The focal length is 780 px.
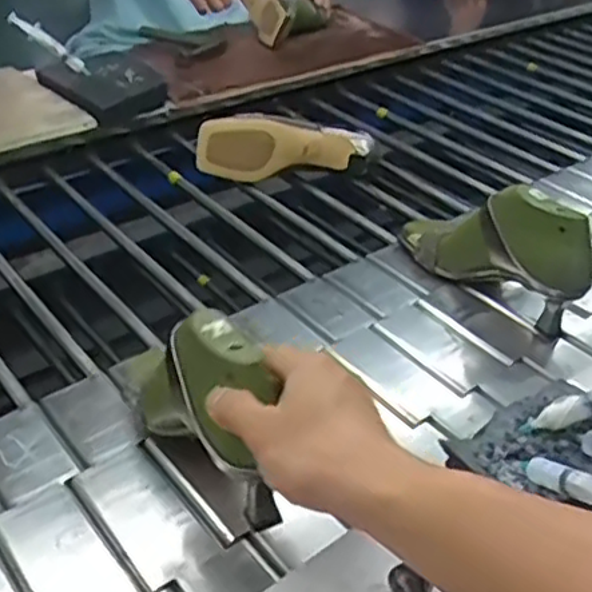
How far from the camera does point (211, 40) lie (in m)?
1.339

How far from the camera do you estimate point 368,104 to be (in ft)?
4.139

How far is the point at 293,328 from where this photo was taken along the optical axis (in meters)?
0.773

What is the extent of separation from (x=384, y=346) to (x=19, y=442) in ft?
1.105

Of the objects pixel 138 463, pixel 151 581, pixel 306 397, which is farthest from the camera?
pixel 138 463

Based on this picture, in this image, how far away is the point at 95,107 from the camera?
105.0cm

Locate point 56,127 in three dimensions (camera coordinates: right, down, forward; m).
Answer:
(-0.305, -0.215, 1.002)

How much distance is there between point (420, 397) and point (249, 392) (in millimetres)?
263

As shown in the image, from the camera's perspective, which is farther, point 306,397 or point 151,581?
point 151,581

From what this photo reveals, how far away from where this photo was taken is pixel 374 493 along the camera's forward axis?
394 mm

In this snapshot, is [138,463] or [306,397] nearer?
[306,397]

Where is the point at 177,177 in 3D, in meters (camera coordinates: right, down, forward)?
(-0.154, -0.154, 1.011)

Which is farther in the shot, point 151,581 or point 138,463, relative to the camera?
point 138,463

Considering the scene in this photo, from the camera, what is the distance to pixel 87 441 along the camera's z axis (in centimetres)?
64.2

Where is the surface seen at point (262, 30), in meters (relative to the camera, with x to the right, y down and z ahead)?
(-0.058, -0.460, 1.341)

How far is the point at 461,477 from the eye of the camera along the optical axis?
1.288 feet

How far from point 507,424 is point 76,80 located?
0.828 metres

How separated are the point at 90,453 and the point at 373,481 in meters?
0.314

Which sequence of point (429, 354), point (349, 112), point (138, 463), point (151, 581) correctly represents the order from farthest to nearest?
point (349, 112) > point (429, 354) > point (138, 463) > point (151, 581)

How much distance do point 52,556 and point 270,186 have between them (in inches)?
28.76

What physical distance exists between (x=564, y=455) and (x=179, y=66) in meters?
0.911

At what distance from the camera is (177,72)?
1.210 metres

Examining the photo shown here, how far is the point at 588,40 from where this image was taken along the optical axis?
161.0 cm
